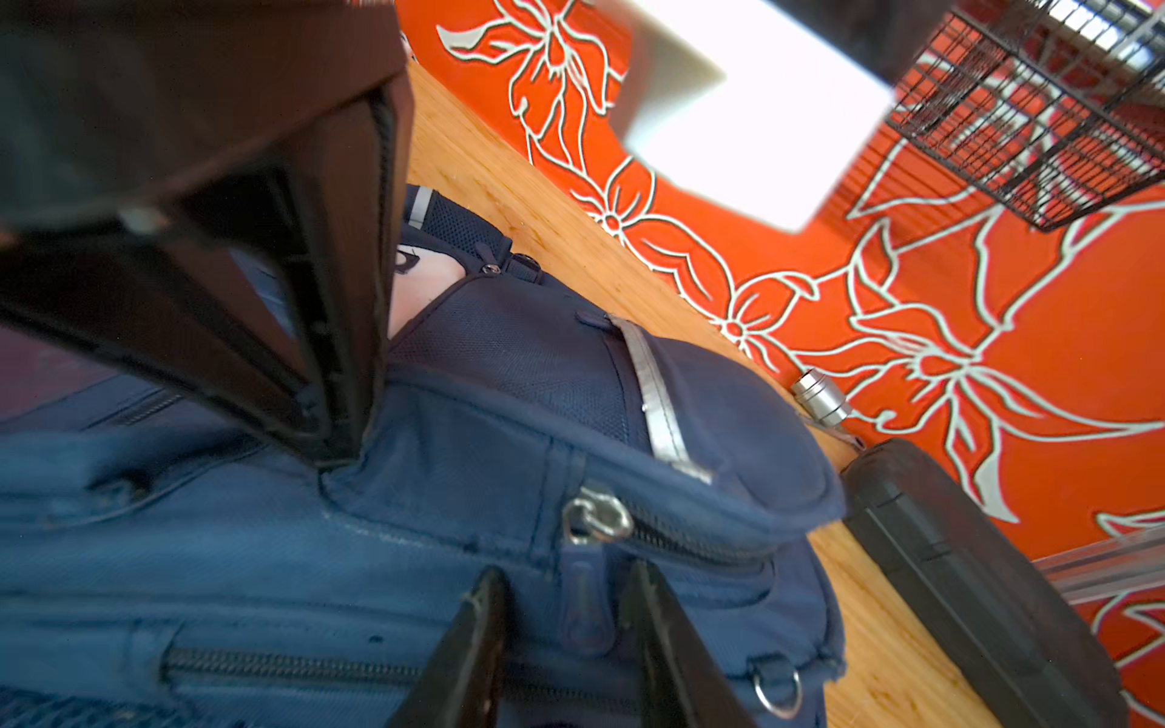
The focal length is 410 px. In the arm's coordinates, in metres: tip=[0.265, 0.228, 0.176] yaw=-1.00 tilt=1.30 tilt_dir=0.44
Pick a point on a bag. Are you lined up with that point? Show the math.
Bag: pixel (442, 568)
Going straight down, the gripper lands at: (564, 583)
Gap right in the picture ~ -0.027 m
Gap up in the picture ~ 0.002 m
Picture right, in the arm's axes = (cos(yaw), sin(yaw)) = (cos(-1.00), sin(-1.00)) = (0.540, -0.841)
Picture up, in the arm's axes = (-sin(yaw), cos(yaw)) = (0.841, 0.540)
Move = gap right * picture right + gap up * picture up = -0.027 * (0.540, -0.841) + 0.002 * (0.841, 0.540) = (-0.013, 0.024) m
Goal = tip + move = (0.265, 0.228) + (-0.013, 0.024) = (0.252, 0.252) m
Length of the move = sqrt((-0.013)**2 + 0.024**2) = 0.027 m
Lined up (within 0.02 m)? 0.027 >= 0.02, so no
